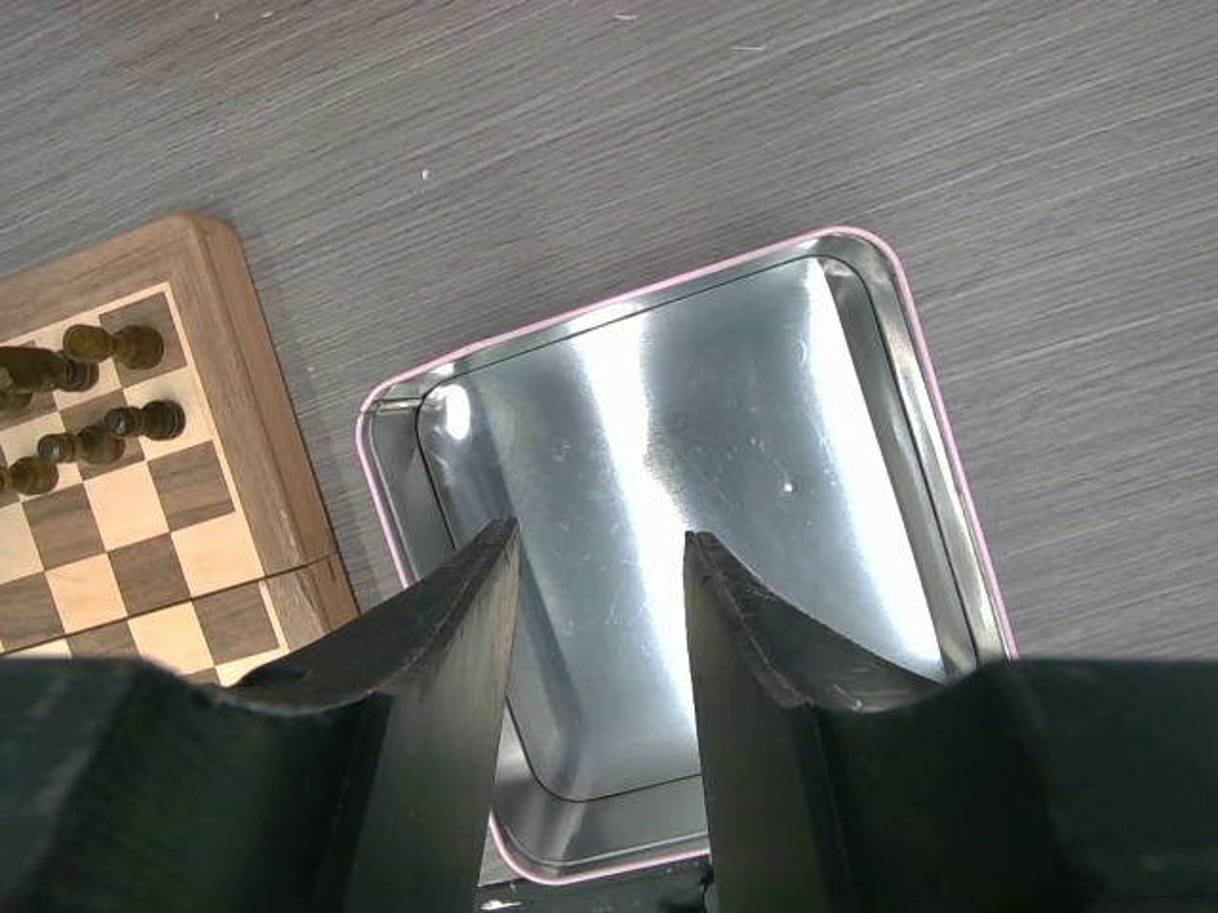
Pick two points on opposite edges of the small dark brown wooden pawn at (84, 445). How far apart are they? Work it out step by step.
Real size ~ 3.4 cm
Opposite edges: (39, 445), (124, 445)
Size in the image = 124 - 39 = 85 px
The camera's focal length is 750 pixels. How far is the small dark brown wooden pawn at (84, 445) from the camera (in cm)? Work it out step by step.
Depth = focal length * real size / size in the image = 750 * 3.4 / 85 = 30.0 cm
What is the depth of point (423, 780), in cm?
7.6
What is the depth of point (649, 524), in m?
0.290
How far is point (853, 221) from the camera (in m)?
0.272
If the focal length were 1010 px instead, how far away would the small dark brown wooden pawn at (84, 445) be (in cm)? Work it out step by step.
Depth = focal length * real size / size in the image = 1010 * 3.4 / 85 = 40.4 cm
